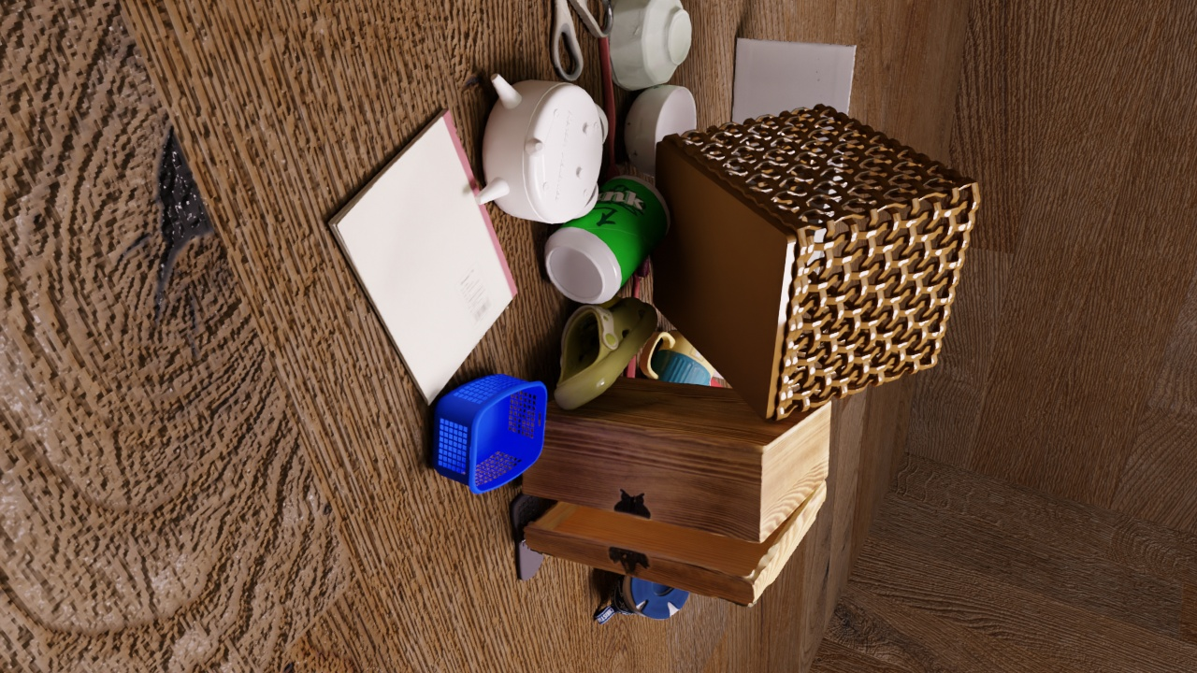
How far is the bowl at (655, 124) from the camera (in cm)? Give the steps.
Opposite edges: (652, 87), (652, 176)
Physical span parallel to the image plane ~ 10.1 cm
Span in pixels = 176 - 87 = 89 px
Focal length ~ 860 px
Depth = focal length * physical span / span in pixels = 860 * 10.1 / 89 = 97.6 cm
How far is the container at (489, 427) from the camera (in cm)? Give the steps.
Opposite edges: (489, 375), (489, 491)
Physical span parallel to the image plane ~ 11.0 cm
Span in pixels = 491 - 375 = 116 px
Depth = focal length * physical span / span in pixels = 860 * 11.0 / 116 = 81.6 cm
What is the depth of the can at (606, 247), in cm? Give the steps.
Opposite edges: (657, 189), (556, 289)
Physical span parallel to the image plane ~ 14.9 cm
Span in pixels = sqrt((657 - 556)**2 + (289 - 189)**2) = 142 px
Depth = focal length * physical span / span in pixels = 860 * 14.9 / 142 = 90.2 cm
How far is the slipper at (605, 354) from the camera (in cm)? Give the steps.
Opposite edges: (638, 298), (556, 404)
Physical span parallel to the image plane ~ 14.8 cm
Span in pixels = sqrt((638 - 556)**2 + (404 - 298)**2) = 134 px
Depth = focal length * physical span / span in pixels = 860 * 14.8 / 134 = 95.0 cm
